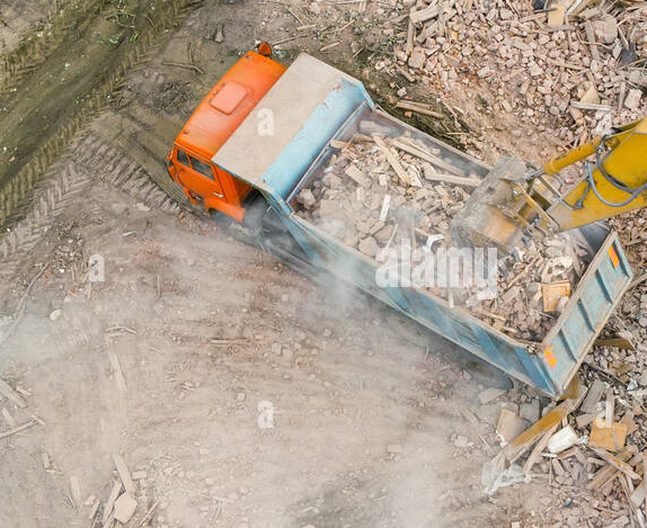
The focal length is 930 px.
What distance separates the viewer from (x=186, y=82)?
15.3m

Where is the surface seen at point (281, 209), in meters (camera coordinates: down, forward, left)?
(-0.67, 12.02, 0.51)

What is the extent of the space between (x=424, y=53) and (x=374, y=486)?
672cm

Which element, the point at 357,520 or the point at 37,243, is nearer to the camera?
the point at 357,520

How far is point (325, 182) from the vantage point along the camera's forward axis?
1224 centimetres

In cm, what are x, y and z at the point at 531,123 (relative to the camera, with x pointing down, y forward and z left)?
(-209, 1377, -310)

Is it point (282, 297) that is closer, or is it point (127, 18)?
point (282, 297)

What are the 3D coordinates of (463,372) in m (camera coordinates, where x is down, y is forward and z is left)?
(1.45, 12.32, -1.88)

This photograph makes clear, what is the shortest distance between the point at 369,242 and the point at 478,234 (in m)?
1.50

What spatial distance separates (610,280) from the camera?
1147cm

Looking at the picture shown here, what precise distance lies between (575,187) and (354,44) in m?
5.85

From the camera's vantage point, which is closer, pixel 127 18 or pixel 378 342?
pixel 378 342

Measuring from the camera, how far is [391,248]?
11695mm

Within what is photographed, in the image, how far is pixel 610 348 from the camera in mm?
11988

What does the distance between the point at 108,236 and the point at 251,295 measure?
94.7 inches

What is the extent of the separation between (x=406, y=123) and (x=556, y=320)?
3.97 metres

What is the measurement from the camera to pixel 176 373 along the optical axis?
12994mm

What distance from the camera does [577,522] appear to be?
11.1m

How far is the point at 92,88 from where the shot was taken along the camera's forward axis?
15.6m

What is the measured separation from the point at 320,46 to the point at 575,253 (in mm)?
5890

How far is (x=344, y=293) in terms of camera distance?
1305 centimetres
